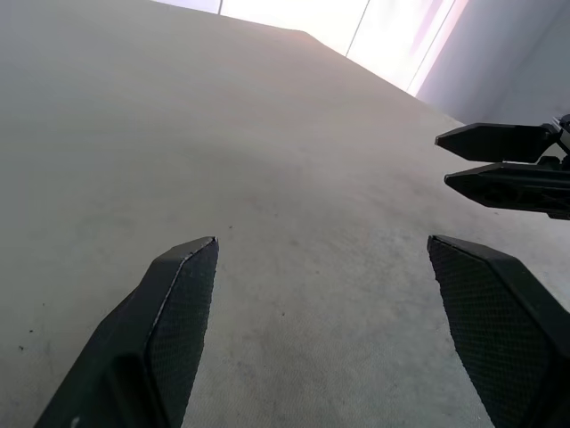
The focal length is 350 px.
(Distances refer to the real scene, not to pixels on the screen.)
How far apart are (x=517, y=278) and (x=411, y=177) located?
0.985ft

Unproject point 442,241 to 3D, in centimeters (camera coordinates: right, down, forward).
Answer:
(4.4, 0.8, 9.8)

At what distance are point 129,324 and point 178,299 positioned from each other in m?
0.012

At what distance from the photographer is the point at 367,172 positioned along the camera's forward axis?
1.093 ft

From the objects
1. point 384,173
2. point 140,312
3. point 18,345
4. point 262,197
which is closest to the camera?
point 140,312

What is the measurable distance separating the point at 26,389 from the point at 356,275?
0.164 meters

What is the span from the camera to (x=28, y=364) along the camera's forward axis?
124 millimetres

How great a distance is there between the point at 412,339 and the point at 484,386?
0.388ft

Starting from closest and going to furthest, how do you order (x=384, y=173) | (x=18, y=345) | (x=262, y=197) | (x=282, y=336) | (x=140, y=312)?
(x=140, y=312), (x=18, y=345), (x=282, y=336), (x=262, y=197), (x=384, y=173)

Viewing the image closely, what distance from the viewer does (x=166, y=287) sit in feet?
0.221

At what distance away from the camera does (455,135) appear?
0.245 meters

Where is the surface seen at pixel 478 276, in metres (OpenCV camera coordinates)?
(0.043, 0.014, 0.078)

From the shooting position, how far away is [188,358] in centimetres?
7.5

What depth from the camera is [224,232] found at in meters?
0.208

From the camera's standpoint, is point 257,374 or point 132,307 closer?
point 132,307

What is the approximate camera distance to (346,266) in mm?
218

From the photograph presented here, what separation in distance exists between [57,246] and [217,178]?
11.0 cm

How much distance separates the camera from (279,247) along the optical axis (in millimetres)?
212

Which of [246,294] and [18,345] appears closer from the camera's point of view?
[18,345]

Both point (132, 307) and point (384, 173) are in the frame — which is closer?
point (132, 307)

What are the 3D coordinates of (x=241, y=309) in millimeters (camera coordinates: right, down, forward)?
(-22, 47, 169)

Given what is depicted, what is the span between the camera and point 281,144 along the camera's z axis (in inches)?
12.74

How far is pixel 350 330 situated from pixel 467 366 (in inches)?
3.90
